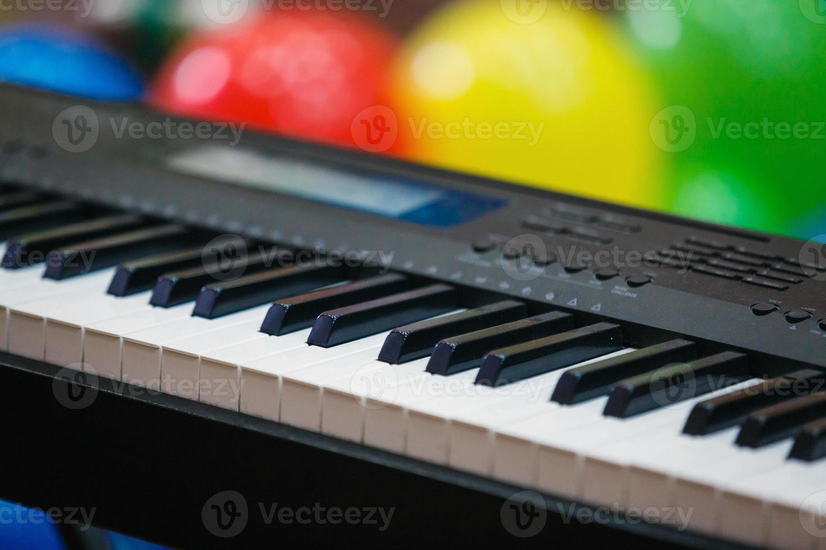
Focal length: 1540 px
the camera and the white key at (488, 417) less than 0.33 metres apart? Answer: no
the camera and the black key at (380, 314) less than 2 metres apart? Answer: yes
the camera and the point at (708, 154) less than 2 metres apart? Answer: yes
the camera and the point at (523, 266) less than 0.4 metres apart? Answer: no
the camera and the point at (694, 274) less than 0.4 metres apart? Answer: no
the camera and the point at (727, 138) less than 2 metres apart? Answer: yes
